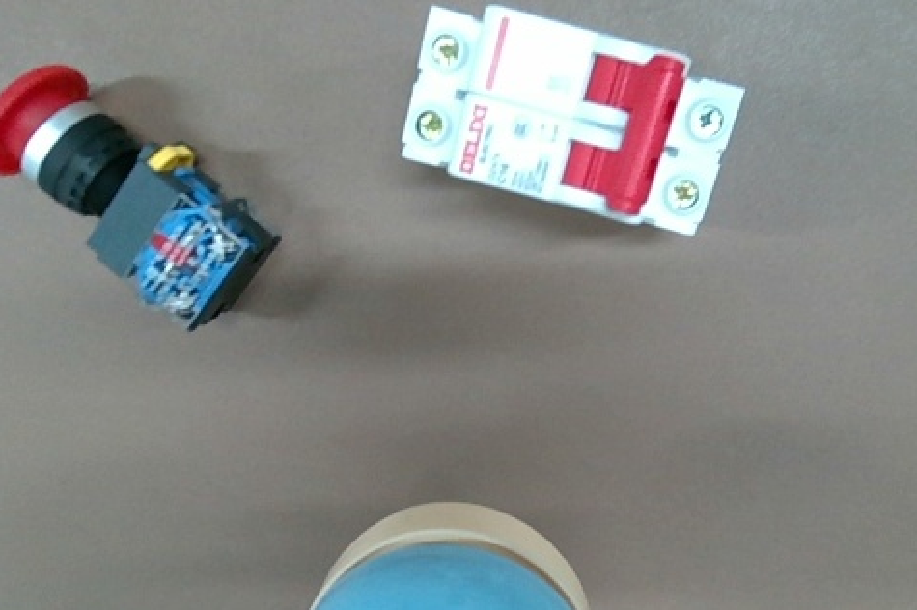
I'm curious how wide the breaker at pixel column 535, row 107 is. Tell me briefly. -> About 1.4 inches.
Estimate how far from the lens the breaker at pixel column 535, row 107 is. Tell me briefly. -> 6.2 inches from the camera.
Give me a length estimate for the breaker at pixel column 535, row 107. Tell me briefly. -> Around 3.0 inches, longest side.
